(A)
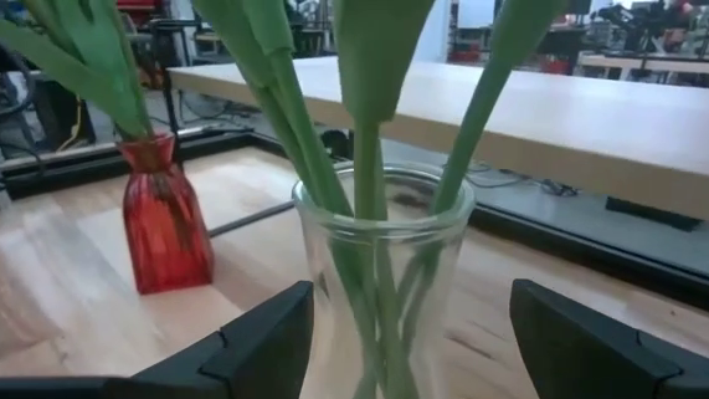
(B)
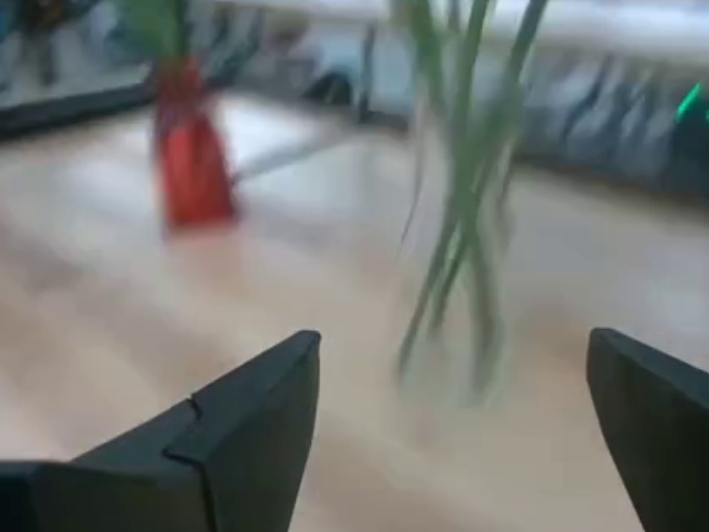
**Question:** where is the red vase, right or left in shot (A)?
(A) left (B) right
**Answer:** A

